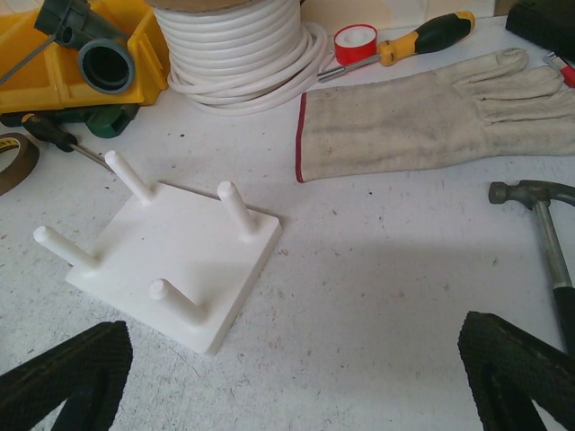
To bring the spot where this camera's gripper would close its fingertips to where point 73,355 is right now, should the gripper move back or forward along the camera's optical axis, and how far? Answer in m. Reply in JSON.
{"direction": "back", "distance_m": 0.023}

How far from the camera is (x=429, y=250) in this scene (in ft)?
0.866

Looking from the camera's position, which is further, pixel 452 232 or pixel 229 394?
pixel 452 232

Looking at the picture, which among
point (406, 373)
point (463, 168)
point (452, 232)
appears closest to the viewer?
point (406, 373)

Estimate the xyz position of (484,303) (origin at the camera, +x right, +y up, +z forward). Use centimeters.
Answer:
(13.5, -6.1, 23.4)

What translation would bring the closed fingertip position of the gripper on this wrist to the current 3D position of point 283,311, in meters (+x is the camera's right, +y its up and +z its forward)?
(-0.002, -0.039, 0.165)

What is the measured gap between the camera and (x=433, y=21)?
38.3cm

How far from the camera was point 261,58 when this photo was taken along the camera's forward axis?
0.374m

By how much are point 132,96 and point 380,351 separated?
0.391 meters

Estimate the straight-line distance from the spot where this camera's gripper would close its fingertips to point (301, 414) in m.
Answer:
0.155

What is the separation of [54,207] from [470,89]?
0.445 metres

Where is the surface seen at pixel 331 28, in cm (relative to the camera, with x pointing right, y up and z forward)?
(6.6, 26.1, 48.6)

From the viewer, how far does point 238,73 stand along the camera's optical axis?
379 mm

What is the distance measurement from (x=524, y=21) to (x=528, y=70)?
0.087 metres

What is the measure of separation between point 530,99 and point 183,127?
35.7 cm

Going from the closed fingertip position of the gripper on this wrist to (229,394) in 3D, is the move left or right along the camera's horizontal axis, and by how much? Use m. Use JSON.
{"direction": "left", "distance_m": 0.038}

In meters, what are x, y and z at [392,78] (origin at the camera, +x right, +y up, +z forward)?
(0.120, 0.151, 0.387)

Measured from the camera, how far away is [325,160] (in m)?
0.319

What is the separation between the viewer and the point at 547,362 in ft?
0.207

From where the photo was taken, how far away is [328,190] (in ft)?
1.039

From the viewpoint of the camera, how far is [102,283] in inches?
11.42

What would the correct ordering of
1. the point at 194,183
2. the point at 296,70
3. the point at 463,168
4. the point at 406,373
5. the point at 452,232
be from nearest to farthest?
1. the point at 406,373
2. the point at 452,232
3. the point at 463,168
4. the point at 194,183
5. the point at 296,70

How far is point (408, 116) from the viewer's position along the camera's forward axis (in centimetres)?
32.2

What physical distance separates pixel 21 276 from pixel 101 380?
32.5 centimetres

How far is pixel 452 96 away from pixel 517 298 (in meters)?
0.191

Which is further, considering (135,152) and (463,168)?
(135,152)

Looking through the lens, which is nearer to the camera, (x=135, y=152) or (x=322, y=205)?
(x=322, y=205)
